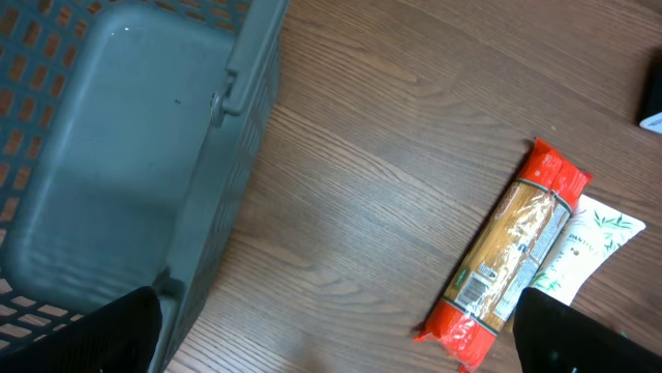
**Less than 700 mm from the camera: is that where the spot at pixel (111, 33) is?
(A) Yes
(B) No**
A

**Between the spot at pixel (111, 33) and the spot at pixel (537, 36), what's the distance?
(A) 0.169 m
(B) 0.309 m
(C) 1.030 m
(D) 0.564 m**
D

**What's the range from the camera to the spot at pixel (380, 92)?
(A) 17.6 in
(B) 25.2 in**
A

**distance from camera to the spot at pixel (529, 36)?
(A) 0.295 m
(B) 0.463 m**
B

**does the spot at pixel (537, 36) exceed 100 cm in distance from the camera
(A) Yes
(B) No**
B

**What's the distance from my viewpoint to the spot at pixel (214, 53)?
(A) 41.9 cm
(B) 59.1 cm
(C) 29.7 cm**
A

